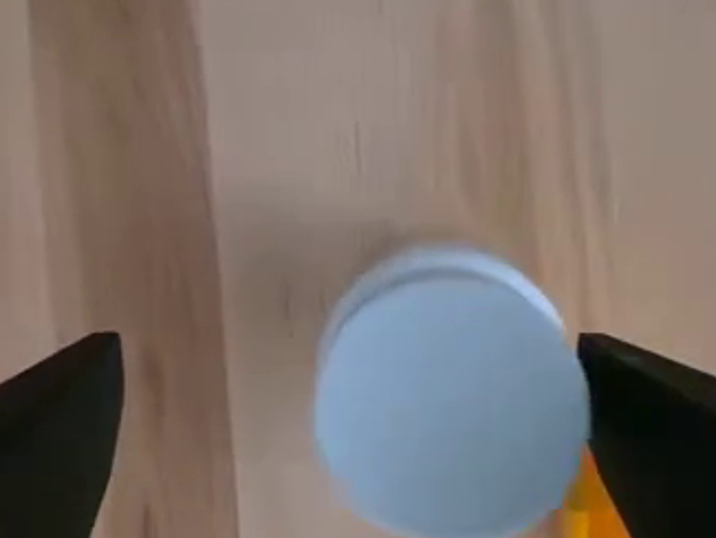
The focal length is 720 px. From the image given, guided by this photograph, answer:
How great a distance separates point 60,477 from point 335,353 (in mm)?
37

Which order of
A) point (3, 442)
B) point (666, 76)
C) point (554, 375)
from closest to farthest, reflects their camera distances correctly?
point (3, 442) < point (554, 375) < point (666, 76)

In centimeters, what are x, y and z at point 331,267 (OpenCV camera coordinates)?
(-0.6, 0.0, 16.4)

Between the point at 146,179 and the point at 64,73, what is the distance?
0.110ft

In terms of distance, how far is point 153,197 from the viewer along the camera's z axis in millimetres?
166

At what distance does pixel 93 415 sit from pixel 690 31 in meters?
0.138

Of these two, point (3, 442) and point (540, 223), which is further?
point (540, 223)

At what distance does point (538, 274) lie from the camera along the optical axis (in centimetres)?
15.9

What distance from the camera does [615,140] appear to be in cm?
15.5

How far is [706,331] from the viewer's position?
0.157 meters

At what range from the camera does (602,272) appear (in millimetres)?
158

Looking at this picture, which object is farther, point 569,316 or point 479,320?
point 569,316

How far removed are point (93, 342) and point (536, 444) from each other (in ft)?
0.200

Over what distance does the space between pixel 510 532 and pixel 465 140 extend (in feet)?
0.294

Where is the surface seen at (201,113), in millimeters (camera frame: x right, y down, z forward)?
(-37, -37, 163)

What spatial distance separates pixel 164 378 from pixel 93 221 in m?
0.042

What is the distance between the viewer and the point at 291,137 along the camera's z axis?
0.162 meters

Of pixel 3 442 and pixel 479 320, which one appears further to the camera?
pixel 479 320

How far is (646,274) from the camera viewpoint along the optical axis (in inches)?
6.19

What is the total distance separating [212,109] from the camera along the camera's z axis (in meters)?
0.163

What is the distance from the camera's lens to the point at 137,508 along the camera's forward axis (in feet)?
0.568

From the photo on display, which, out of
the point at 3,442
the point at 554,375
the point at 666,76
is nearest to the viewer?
the point at 3,442

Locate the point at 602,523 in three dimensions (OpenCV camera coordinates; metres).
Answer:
(0.053, 0.055, 0.162)
